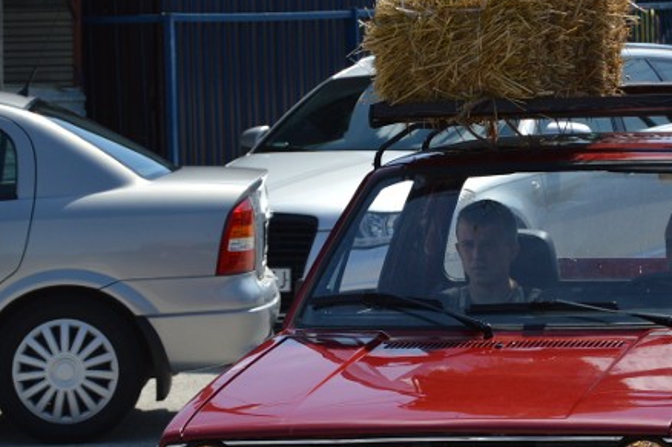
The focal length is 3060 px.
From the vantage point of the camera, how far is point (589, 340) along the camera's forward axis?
883 cm

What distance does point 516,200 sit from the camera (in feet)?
31.8

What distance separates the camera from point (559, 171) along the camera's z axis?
9.59 m

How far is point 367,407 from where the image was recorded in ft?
26.8

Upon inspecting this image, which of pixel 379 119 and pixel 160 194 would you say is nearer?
pixel 379 119

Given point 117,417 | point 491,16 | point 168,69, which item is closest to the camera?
point 491,16

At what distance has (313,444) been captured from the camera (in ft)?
26.5

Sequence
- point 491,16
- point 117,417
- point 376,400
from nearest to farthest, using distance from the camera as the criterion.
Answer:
point 376,400, point 491,16, point 117,417

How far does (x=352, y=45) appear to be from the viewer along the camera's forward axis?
30715mm

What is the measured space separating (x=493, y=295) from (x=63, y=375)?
18.5ft

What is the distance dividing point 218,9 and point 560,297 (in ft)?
64.6

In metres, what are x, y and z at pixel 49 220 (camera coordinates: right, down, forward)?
(-1.37, -0.01, 14.67)

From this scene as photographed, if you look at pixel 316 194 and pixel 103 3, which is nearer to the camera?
pixel 316 194

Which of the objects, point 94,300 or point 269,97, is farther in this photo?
point 269,97

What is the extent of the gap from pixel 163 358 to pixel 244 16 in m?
14.1

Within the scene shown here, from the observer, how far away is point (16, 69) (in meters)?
29.1

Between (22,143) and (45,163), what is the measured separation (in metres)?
0.15

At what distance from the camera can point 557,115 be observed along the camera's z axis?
385 inches

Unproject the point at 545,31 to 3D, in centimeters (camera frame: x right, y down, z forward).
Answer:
(68, -62, 986)

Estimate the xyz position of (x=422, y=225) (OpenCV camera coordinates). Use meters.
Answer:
(0.28, 0.00, 9.74)

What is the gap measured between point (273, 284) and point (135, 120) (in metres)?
14.9

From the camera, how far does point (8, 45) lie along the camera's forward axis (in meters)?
29.3

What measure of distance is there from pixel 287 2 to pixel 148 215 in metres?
15.1
